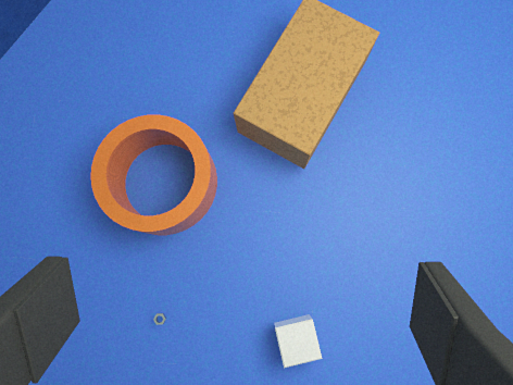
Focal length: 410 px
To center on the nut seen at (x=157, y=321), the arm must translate left.
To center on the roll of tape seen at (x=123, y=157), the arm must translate left.
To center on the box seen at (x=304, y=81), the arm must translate right.
